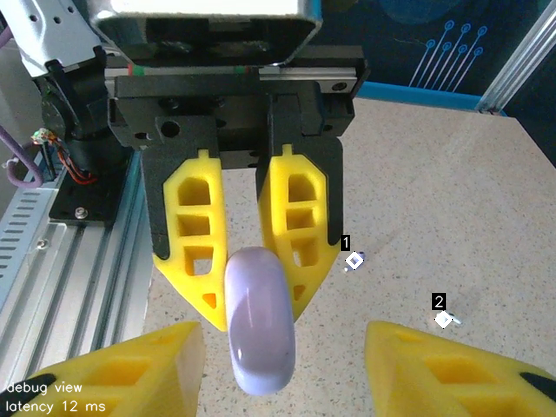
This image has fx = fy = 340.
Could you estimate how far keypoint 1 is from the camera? The camera is 42.6cm from keypoint 1.
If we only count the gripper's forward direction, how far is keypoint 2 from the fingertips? Approx. 22.9cm.
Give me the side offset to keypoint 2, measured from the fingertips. Estimate: 18.8cm to the right.
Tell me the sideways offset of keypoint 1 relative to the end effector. Estimate: 9.2cm to the right.
